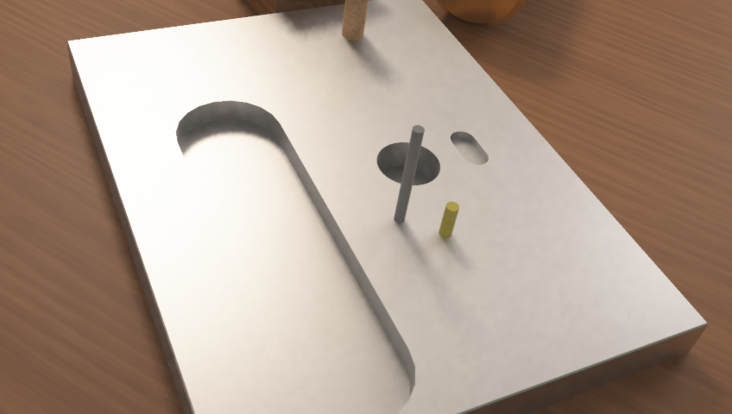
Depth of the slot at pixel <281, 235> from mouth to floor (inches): 0.4 inches
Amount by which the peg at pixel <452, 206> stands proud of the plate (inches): 0.5 inches
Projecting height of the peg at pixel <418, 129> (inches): 1.7 inches
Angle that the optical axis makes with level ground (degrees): 44 deg
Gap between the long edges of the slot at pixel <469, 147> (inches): 0.4 inches
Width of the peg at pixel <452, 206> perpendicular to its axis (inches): 0.2 inches
